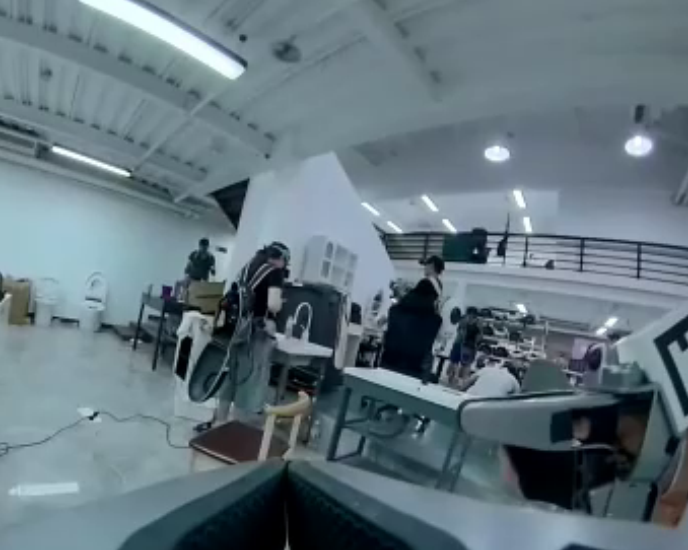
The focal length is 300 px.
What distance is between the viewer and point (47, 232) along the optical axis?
3453 millimetres

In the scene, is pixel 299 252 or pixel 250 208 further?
pixel 299 252

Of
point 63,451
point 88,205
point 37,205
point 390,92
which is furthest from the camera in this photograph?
point 88,205

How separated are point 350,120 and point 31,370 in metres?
3.684

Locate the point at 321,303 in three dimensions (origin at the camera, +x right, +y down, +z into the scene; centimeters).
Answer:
(-20.2, 26.3, 283.9)

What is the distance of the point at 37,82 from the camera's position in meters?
2.049

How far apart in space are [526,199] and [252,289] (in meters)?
6.895

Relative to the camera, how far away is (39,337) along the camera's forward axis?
264.6 centimetres

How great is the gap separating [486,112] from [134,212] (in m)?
5.313

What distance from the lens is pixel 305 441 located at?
7.310 ft

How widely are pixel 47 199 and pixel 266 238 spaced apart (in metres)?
3.926

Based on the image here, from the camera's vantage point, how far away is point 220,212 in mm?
5696

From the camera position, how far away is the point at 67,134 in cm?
280.2

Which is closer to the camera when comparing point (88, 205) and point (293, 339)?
point (293, 339)

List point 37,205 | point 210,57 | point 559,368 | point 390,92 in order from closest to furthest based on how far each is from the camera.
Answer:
point 210,57
point 559,368
point 390,92
point 37,205

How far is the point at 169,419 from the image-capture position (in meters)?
1.911

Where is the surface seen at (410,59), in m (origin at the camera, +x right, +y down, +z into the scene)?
(0.485, -1.419, 1.871)

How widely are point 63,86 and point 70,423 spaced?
136.01 inches

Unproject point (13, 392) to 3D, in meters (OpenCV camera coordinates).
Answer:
(-2.349, 0.798, 1.297)

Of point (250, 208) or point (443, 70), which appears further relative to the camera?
point (250, 208)

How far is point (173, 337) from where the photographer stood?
335.9 centimetres

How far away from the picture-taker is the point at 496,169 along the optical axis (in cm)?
611.6

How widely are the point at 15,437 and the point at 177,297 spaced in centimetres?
293.6
